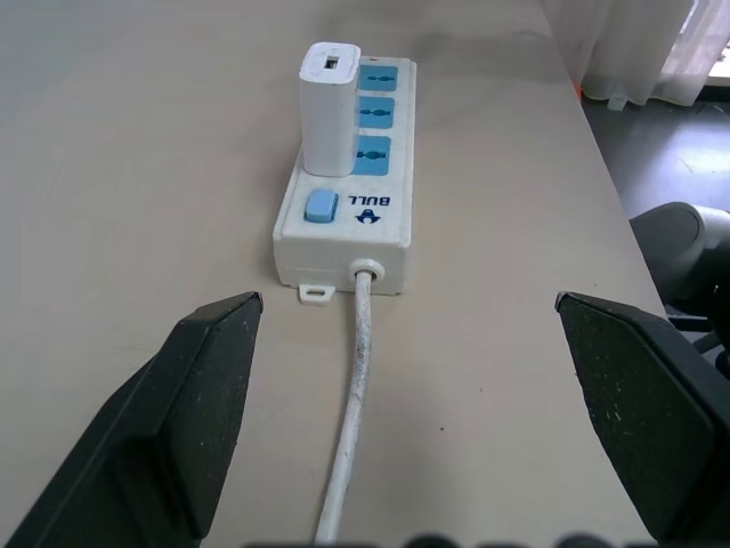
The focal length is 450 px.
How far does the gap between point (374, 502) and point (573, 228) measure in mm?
164

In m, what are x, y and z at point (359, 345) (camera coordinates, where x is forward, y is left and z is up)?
(0.176, 0.002, -0.027)

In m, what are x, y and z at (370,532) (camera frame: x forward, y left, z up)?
(0.142, -0.001, -0.081)

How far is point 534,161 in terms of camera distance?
264 millimetres

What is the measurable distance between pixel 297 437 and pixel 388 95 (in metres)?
0.18

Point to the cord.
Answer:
(355, 424)

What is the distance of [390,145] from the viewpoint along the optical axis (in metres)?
0.22

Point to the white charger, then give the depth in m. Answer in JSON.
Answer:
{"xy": [329, 110], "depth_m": 0.178}

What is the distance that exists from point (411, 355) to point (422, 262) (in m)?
0.05

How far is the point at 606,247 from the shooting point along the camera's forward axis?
0.724ft

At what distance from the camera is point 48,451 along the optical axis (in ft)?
0.52

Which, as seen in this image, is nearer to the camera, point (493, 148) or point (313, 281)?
point (313, 281)

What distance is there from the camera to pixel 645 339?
2.84 inches

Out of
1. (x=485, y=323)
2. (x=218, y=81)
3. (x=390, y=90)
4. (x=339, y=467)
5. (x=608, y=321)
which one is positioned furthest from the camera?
(x=218, y=81)

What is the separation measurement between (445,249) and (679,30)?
1288 mm

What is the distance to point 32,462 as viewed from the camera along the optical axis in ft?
0.51

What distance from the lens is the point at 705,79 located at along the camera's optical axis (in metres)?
1.18

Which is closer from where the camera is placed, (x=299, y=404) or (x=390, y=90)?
(x=299, y=404)

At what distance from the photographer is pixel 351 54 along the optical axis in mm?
185
